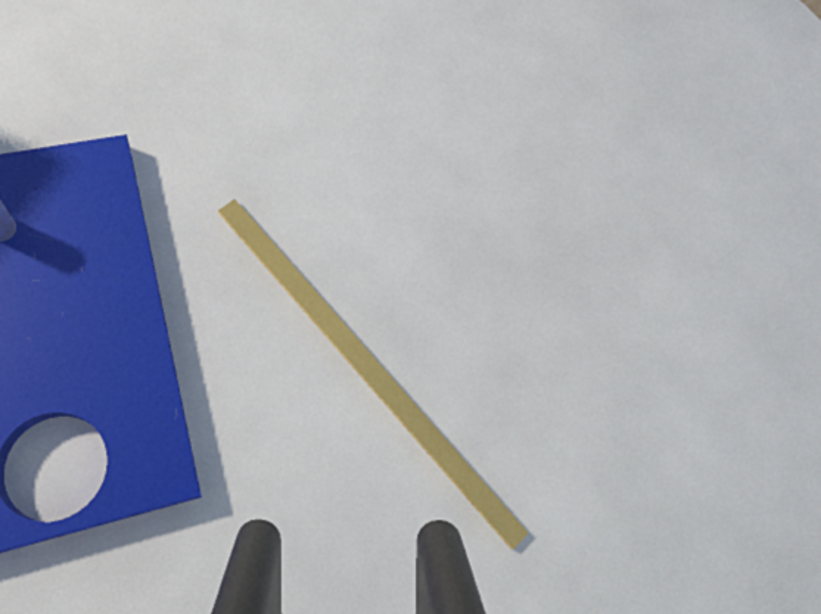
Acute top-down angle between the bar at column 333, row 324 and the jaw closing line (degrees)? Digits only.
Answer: 48
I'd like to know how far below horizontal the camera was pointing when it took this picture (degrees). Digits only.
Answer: 68
